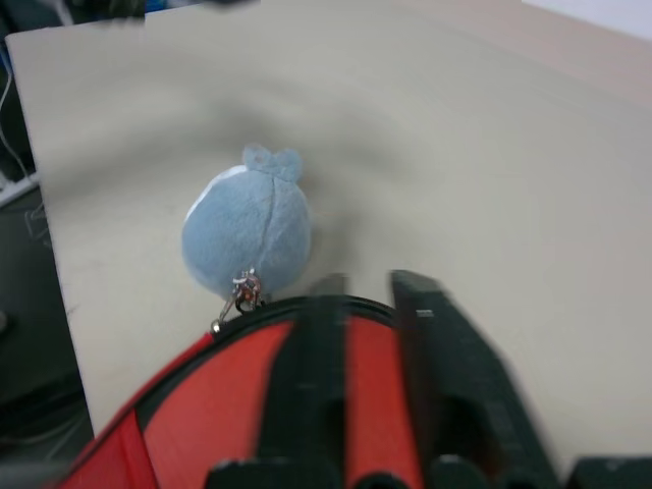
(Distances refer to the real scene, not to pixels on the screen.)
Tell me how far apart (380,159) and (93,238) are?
24.1 cm

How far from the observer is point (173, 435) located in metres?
0.191

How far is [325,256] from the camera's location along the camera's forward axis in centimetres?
28.1

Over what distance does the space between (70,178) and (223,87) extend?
186 mm

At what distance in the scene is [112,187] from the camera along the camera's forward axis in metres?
0.336

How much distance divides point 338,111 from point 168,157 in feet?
0.560

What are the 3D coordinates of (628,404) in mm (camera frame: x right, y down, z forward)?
(163, 85, 213)

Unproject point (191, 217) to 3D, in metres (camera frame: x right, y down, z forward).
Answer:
(-0.073, -0.015, 0.227)

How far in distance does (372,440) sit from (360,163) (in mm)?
229

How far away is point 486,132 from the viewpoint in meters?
0.384

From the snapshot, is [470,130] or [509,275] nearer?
[509,275]

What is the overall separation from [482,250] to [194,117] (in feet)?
0.978

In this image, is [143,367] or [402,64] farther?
[402,64]

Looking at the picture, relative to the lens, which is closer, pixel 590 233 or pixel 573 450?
pixel 573 450

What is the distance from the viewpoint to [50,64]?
1.582 ft

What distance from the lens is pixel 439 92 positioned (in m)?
0.436

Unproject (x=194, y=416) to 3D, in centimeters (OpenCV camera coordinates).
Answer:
(-6.3, 8.4, 19.7)

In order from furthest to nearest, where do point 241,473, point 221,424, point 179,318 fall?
1. point 179,318
2. point 221,424
3. point 241,473

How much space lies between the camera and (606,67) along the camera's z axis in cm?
47.8

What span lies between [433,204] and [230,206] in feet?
0.553

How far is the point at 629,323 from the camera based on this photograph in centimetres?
24.4

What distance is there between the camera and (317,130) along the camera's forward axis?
1.257 ft

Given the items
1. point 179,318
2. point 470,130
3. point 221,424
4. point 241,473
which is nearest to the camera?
point 241,473
